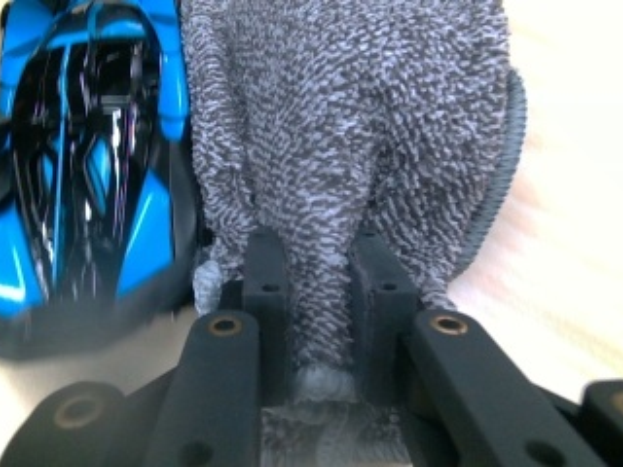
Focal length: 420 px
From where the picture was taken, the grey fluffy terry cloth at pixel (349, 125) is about 86 millimeters away.
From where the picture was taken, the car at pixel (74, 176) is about 105 millimeters away.
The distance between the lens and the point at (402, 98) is 86 millimeters.
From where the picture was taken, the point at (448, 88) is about 88 millimeters away.
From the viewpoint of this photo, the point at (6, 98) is 121 millimeters away.
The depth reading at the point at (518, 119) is 97 millimeters.
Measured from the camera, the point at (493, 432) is 49 millimeters away.
